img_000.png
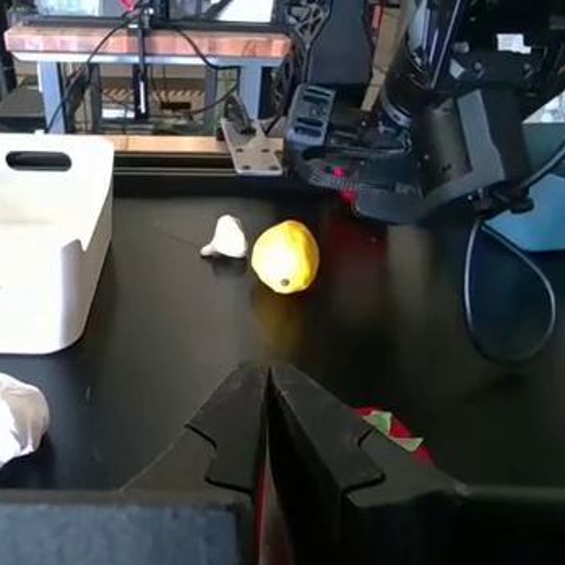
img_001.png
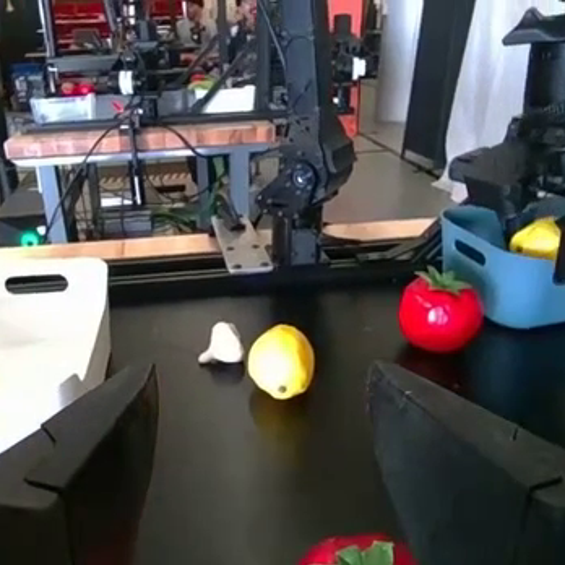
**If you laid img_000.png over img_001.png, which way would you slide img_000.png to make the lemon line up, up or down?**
down

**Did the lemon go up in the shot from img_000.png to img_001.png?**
no

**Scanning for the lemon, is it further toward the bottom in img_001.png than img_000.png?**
yes

